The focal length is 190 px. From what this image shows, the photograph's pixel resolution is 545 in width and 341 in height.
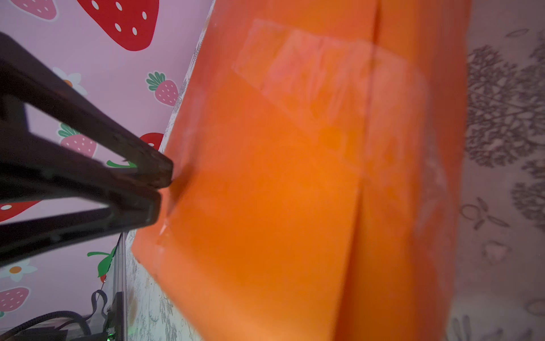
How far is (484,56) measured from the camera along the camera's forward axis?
0.277 ft

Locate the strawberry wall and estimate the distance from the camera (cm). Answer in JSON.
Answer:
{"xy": [88, 44], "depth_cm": 43.6}

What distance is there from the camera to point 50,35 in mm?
401

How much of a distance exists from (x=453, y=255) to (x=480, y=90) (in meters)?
0.067

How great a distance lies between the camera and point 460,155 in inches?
3.18

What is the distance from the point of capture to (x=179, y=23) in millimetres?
525

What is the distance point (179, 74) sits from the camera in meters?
0.557

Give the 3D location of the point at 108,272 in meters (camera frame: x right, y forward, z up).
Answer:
(-0.490, 0.579, -0.299)

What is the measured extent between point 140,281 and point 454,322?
0.436 metres

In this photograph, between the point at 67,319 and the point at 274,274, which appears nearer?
the point at 274,274

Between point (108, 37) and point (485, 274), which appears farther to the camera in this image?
point (108, 37)

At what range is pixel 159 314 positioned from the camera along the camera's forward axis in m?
0.257

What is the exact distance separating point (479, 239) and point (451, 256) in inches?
0.45

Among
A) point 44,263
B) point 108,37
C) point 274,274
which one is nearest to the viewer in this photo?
point 274,274

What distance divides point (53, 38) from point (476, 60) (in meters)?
0.671

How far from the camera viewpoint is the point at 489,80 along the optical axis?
0.081 meters

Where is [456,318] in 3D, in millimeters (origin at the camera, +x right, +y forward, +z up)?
(71, 72, -53)

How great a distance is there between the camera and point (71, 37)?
16.42 inches
